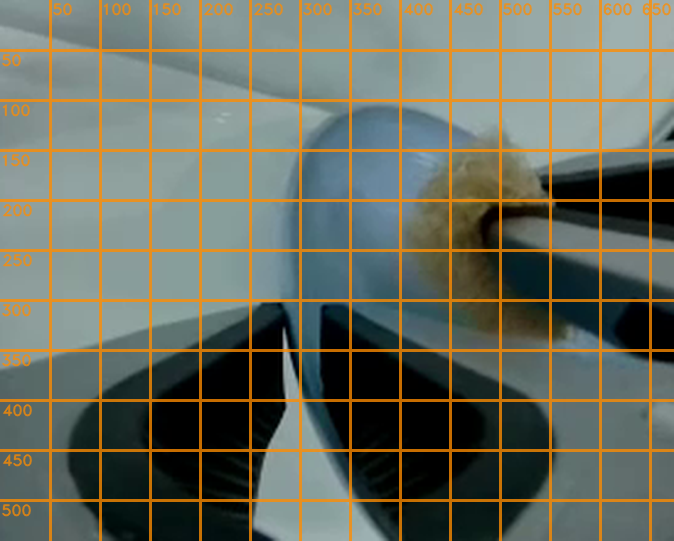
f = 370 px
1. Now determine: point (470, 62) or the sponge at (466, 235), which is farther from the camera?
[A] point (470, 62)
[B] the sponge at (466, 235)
[A]
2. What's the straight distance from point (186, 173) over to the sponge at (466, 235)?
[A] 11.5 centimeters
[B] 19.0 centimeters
[A]
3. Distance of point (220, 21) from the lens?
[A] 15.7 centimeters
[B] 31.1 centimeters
[A]
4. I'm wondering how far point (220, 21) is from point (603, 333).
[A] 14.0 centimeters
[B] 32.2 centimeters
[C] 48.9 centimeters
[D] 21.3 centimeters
[D]
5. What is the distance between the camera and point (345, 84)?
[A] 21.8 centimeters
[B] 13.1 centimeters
[A]
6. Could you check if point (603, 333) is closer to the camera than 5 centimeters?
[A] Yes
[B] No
[B]
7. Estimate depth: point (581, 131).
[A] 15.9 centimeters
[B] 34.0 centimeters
[B]
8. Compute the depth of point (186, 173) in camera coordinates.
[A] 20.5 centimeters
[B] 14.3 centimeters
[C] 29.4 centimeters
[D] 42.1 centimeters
[B]
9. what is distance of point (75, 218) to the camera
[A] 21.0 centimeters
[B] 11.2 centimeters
[B]
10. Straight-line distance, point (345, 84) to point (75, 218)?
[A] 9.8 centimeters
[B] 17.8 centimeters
[B]
